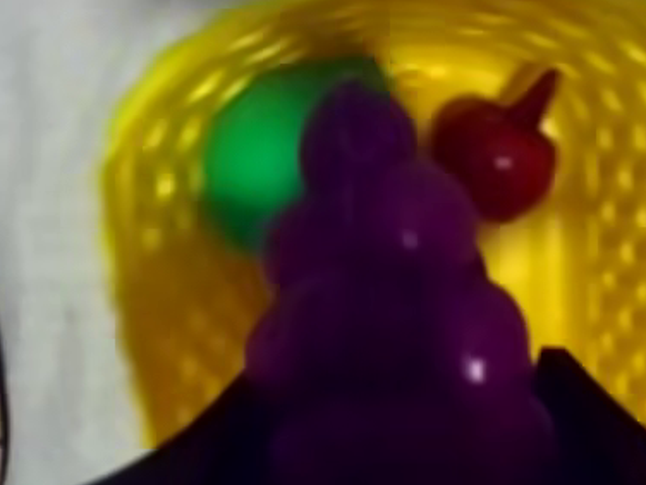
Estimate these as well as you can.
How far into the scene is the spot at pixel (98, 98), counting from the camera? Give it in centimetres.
27.0 cm
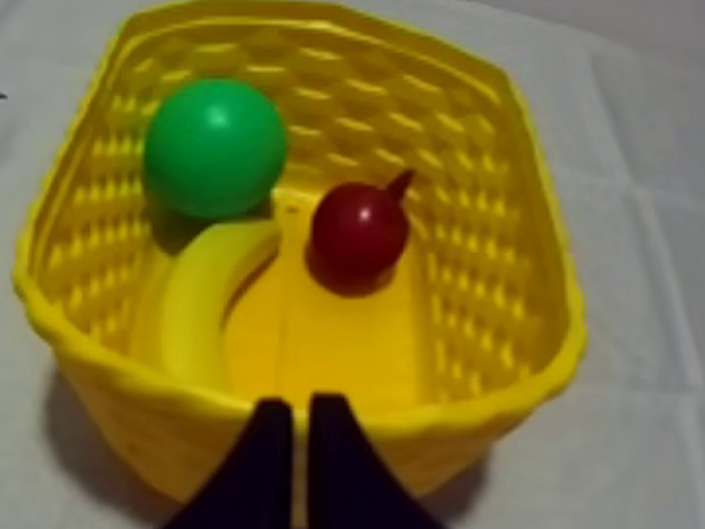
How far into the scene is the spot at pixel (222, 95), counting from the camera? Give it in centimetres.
31.8 cm
